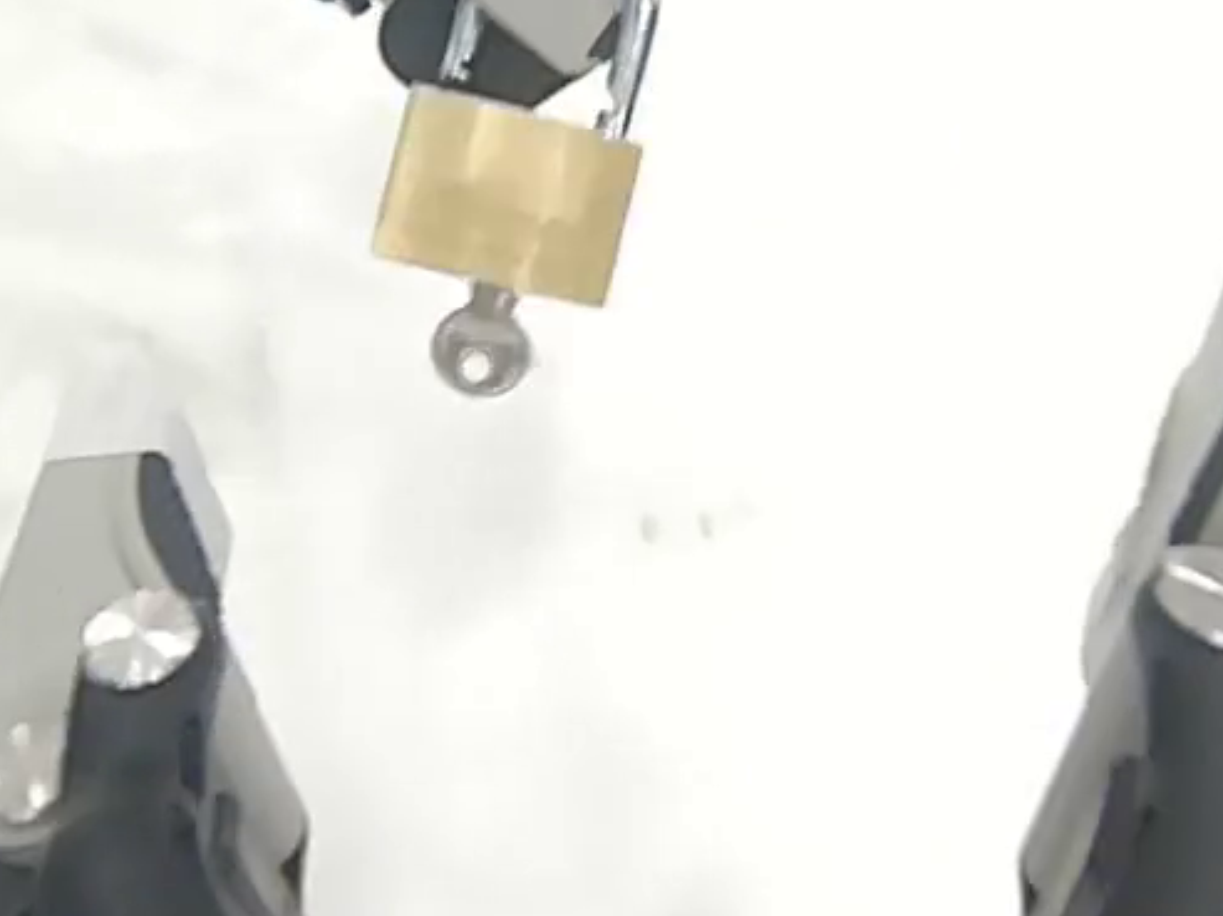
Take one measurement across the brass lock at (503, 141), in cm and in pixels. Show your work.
Physical size ~ 4.3 cm
Edge pixels: (405, 116), (636, 175)
Size in pixels = sqrt((636 - 405)**2 + (175 - 116)**2) = 238 px
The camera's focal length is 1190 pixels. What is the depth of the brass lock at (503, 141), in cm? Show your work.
Depth = focal length * physical size / size in pixels = 1190 * 4.3 / 238 = 21.5 cm
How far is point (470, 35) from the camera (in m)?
0.223
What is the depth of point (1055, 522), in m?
0.364
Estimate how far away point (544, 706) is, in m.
0.311
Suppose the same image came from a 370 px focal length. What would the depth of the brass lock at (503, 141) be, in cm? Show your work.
Depth = focal length * physical size / size in pixels = 370 * 4.3 / 238 = 6.7 cm
